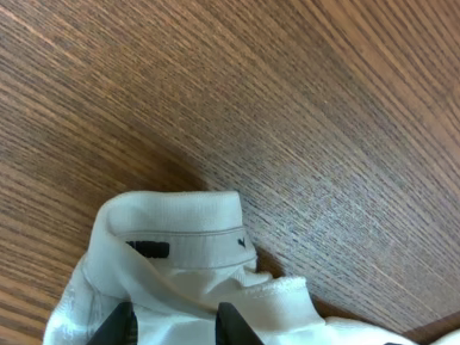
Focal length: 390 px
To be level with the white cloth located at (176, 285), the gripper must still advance 0.9 in.
